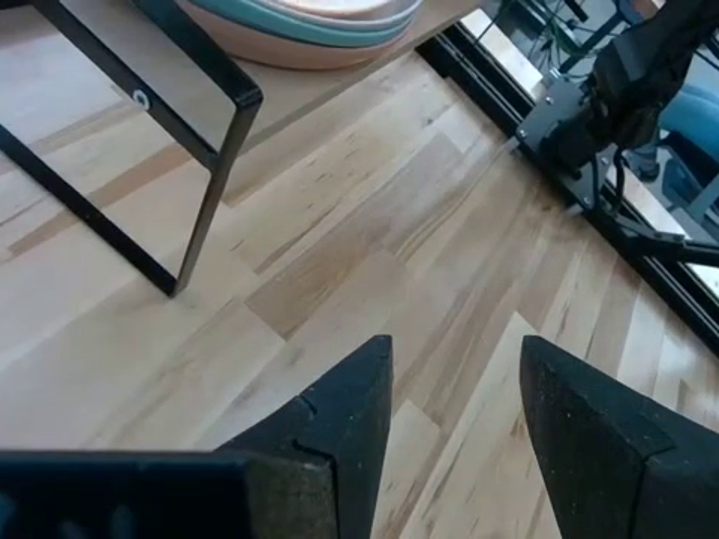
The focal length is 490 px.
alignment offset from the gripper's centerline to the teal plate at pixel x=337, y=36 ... 45 mm left / 80 mm up
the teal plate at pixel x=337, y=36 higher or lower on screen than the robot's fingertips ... higher
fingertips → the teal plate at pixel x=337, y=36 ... 156 mm
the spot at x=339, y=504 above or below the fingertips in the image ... below
